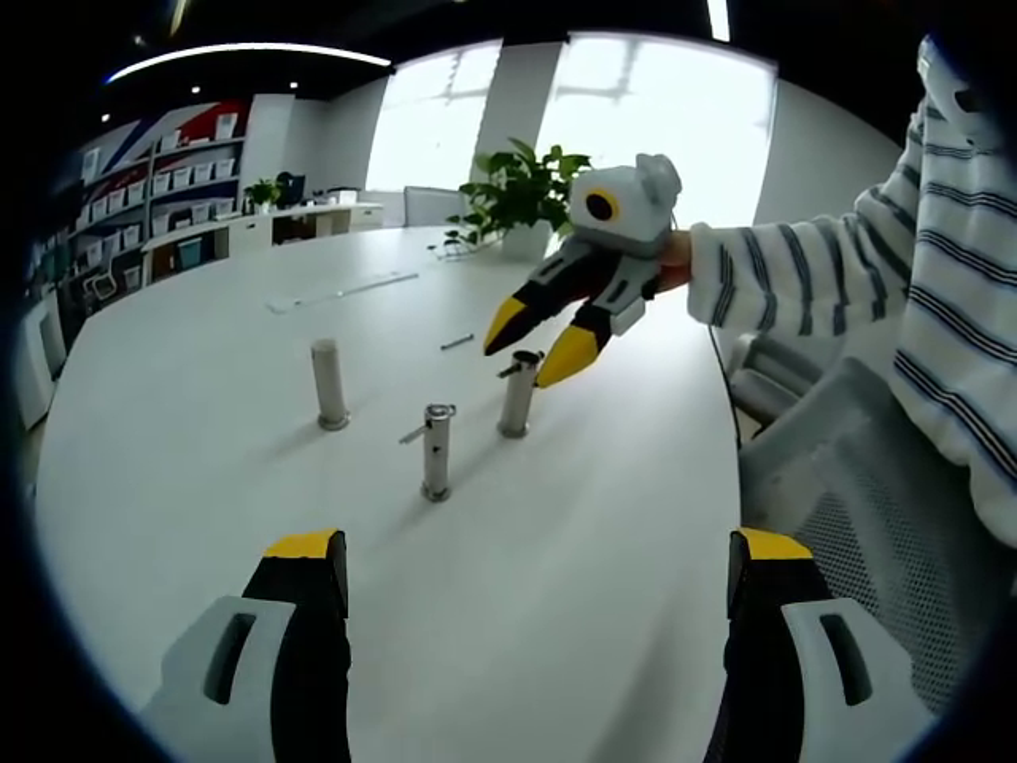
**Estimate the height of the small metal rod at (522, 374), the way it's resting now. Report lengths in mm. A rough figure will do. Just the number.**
65

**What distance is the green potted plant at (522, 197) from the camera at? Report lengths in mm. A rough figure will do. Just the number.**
797

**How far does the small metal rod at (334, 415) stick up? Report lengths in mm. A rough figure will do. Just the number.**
65

